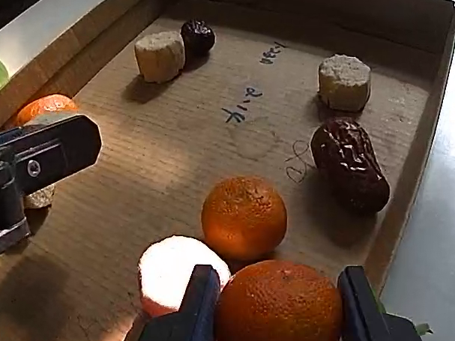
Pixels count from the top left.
in the picture, is the large dark date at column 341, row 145 down or up relative to the orange at column 279, row 315?
up

Does the width of the large dark date fall short of 1 centimeter?
nope

answer left or right: which way must the large dark date move to be horizontally centred in the image?
left

camera-relative depth of the large dark date versus the orange at column 279, row 315: closer or farther?
farther

